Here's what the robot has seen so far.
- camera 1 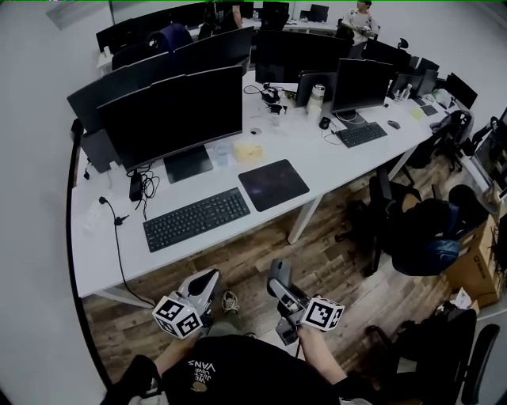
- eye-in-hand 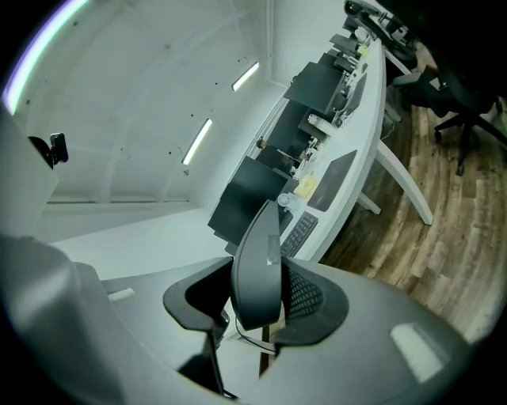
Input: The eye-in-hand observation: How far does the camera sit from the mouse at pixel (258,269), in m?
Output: approx. 0.08 m
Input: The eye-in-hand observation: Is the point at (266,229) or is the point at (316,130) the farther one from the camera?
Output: the point at (316,130)
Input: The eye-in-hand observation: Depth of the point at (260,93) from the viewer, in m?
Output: approx. 3.33 m
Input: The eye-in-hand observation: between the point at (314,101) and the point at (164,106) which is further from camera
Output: the point at (164,106)
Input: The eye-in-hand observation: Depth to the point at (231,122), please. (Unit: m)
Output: approx. 3.54 m
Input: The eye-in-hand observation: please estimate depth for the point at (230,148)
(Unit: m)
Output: approx. 3.63 m
